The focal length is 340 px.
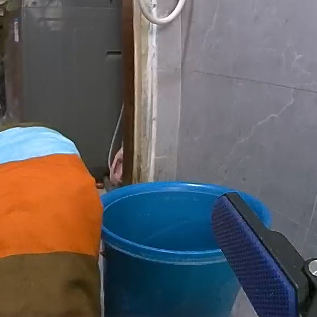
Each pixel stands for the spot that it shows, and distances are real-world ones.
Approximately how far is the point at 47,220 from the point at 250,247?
0.246m

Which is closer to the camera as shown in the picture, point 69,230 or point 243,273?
point 243,273

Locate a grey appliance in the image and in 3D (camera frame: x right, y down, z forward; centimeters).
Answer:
(67,69), at (-36.4, -36.2, 131.8)

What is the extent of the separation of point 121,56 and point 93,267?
1.250 meters

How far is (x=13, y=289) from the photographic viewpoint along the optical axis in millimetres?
243

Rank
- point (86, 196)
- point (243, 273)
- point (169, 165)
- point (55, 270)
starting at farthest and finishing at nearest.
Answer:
point (169, 165) → point (86, 196) → point (55, 270) → point (243, 273)

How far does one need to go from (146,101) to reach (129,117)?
4.04 inches

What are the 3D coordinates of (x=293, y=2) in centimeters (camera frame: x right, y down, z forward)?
(32.2, -32.0, 66.3)

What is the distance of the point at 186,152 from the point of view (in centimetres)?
117.0

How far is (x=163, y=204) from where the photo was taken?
0.627m

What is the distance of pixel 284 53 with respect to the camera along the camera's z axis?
72.6 cm

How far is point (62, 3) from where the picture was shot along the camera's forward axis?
1215 mm

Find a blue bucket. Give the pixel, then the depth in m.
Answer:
(171,273), 0.389 m

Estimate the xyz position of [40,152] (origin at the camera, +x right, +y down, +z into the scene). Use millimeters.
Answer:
(-147, -6, 413)

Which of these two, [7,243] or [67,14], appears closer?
[7,243]

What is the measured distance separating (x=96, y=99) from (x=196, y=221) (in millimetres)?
933

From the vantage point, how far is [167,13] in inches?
41.00

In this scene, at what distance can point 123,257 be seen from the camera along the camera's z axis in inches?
16.15

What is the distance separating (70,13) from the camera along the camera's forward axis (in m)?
1.247
